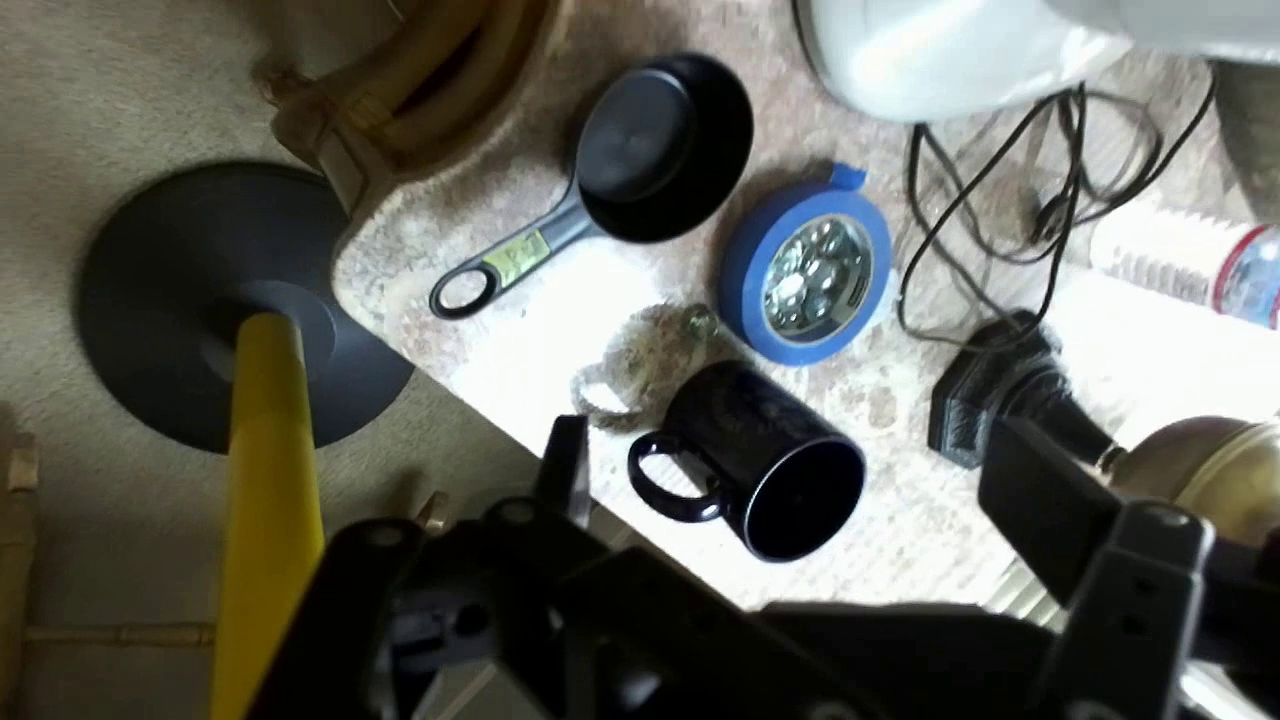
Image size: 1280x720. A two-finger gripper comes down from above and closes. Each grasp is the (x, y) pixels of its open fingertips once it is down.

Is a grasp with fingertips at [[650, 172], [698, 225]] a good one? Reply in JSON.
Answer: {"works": true}

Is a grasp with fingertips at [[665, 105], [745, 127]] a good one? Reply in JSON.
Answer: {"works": true}

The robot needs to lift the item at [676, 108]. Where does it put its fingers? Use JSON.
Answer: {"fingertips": [[647, 159], [722, 213]]}

